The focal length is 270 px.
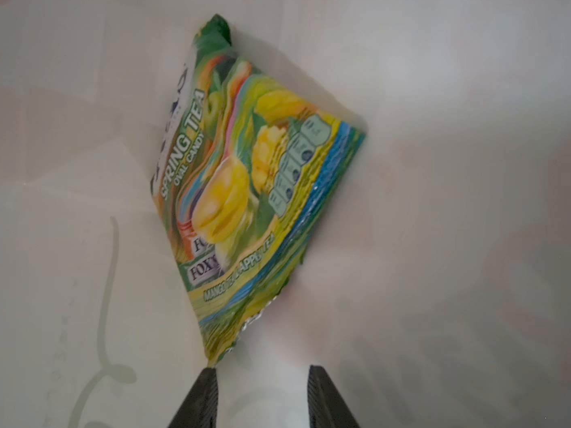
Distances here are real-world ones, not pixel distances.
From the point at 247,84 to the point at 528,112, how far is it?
0.349 feet

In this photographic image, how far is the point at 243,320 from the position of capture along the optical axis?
5.49 inches

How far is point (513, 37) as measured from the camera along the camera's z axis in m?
0.08

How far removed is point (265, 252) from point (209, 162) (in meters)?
0.06

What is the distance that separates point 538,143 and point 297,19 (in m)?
0.11

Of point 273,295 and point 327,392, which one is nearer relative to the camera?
point 327,392

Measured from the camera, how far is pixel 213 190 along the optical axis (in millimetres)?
157

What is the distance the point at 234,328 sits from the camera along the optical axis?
14.1 cm

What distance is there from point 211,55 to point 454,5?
11.9 cm

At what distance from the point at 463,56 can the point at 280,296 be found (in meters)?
0.12

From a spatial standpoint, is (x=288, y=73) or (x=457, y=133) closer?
(x=457, y=133)

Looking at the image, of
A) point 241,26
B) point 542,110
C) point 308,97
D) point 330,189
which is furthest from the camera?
point 241,26

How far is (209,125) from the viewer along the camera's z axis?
15.8 cm

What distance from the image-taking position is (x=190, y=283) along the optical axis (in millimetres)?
171

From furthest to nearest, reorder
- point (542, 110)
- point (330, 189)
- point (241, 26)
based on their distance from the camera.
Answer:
point (241, 26) → point (330, 189) → point (542, 110)

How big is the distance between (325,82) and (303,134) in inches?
1.31

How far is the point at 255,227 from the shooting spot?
137 millimetres

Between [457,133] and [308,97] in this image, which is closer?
[457,133]

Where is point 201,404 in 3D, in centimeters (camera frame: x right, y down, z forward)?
(-2.3, 4.9, 7.1)

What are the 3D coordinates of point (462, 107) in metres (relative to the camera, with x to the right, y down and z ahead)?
(0.052, -0.029, 0.087)

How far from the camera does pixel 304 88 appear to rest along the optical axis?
14.0cm

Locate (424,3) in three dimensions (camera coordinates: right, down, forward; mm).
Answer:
(44, -63, 95)

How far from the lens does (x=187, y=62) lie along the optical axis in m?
0.18
